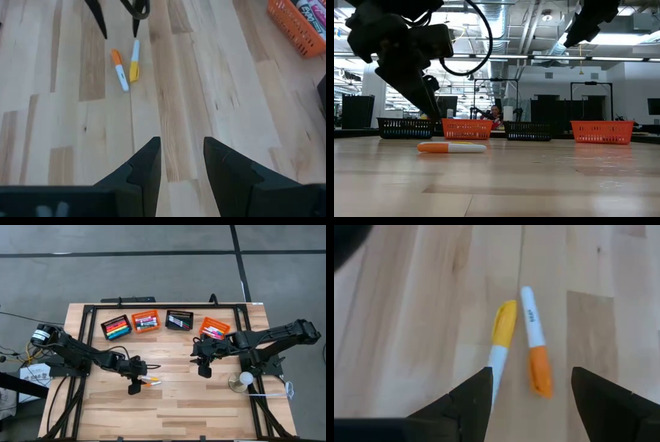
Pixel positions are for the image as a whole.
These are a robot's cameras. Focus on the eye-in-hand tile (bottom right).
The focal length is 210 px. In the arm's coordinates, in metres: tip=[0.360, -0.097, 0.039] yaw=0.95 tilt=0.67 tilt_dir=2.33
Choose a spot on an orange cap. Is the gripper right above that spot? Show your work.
Orange cap: pixel (538, 369)
Where the gripper would land: (519, 386)
Gap right in the picture ≈ 0.012 m
Gap up in the picture ≈ 0.012 m
Picture right, in the arm's axes = (cos(yaw), sin(yaw)) = (cos(0.95), sin(0.95)) = (0.582, 0.813)
Picture up, in the arm's axes = (-sin(yaw), cos(yaw)) = (-0.813, 0.582)
Move = gap right × picture right + gap up × picture up = 0.012 × (0.582, 0.813) + 0.012 × (-0.813, 0.582) = (-0.003, 0.017) m
New position = tip + move = (0.360, -0.097) + (-0.003, 0.017) = (0.357, -0.080) m
Distance to move = √((-0.003)² + 0.017²) = 0.017 m
Lined up (within 0.02 m)? 0.017 < 0.02, so yes
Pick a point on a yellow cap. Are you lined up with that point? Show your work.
Yellow cap: pixel (503, 320)
Where the gripper would land: (519, 386)
Gap right in the picture ≈ -0.014 m
Gap up in the picture ≈ 0.047 m
Picture right, in the arm's axes = (cos(yaw), sin(yaw)) = (cos(0.95), sin(0.95)) = (0.582, 0.813)
Picture up, in the arm's axes = (-sin(yaw), cos(yaw)) = (-0.813, 0.582)
Move = gap right × picture right + gap up × picture up = -0.014 × (0.582, 0.813) + 0.047 × (-0.813, 0.582) = (-0.046, 0.016) m
New position = tip + move = (0.360, -0.097) + (-0.046, 0.016) = (0.314, -0.081) m
Distance to move = √((-0.046)² + 0.016²) = 0.049 m
Lined up (within 0.02 m)? 0.049 ≥ 0.02, so no
